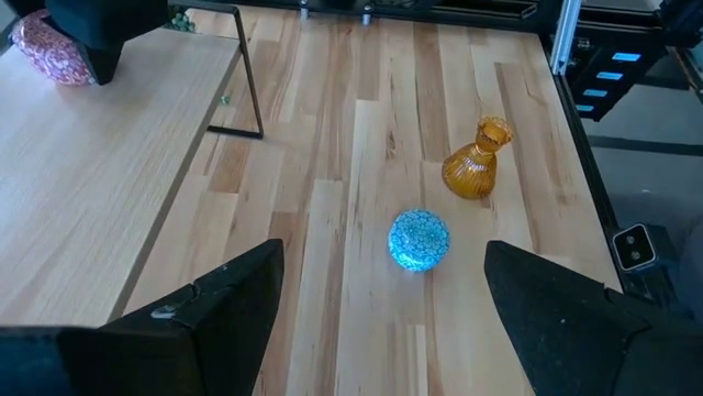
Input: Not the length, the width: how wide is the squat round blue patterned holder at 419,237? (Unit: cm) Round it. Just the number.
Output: 6
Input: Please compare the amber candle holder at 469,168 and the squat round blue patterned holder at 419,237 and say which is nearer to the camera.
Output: squat round blue patterned holder
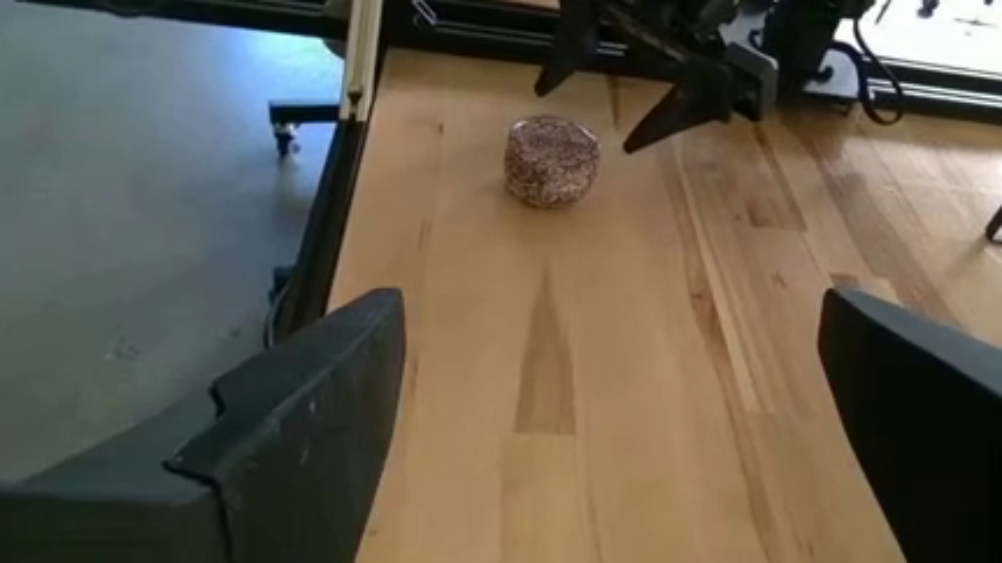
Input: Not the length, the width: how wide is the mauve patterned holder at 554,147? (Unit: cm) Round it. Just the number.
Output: 6
